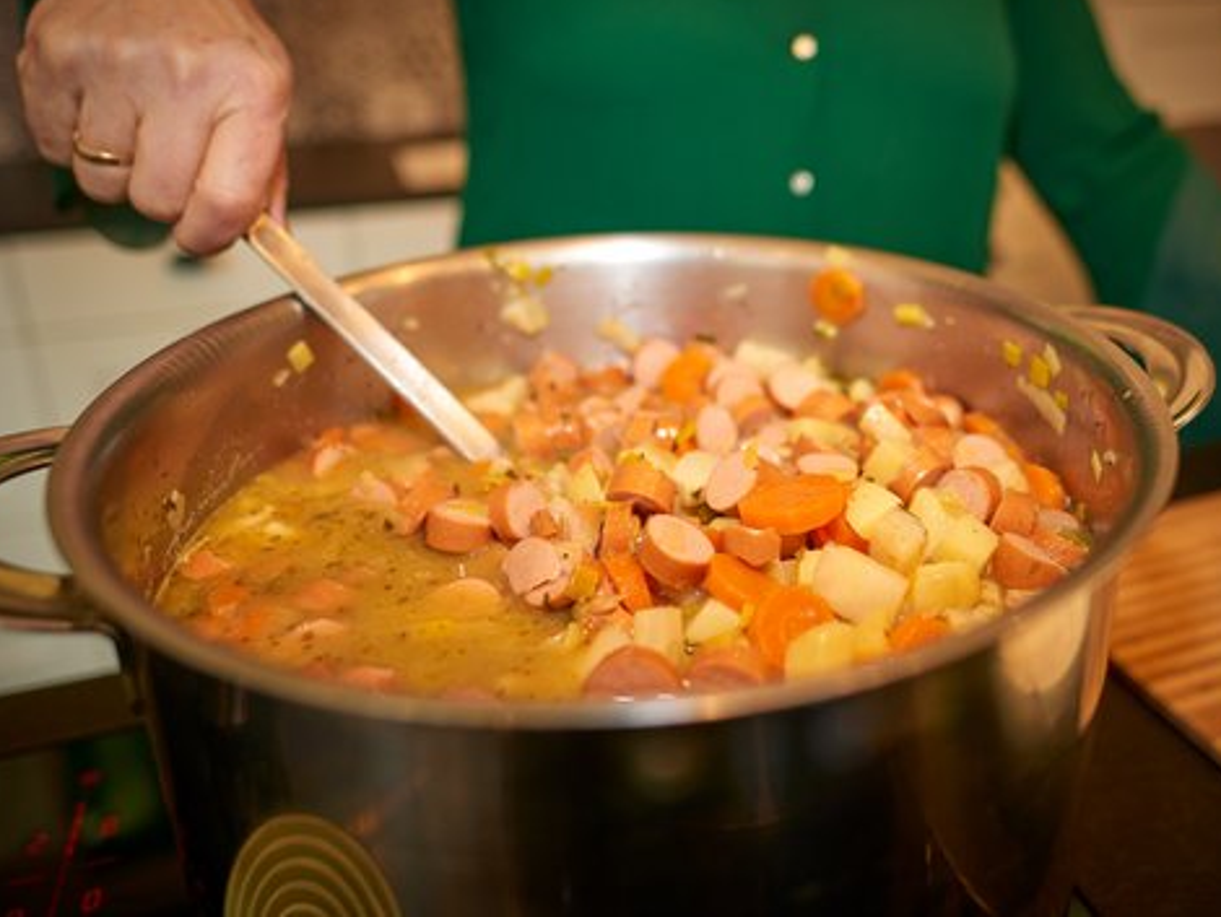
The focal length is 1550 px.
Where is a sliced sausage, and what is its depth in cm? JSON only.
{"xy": [632, 674], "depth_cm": 42.8}
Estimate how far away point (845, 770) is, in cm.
36.6
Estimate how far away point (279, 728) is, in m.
0.364
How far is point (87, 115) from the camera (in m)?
0.541
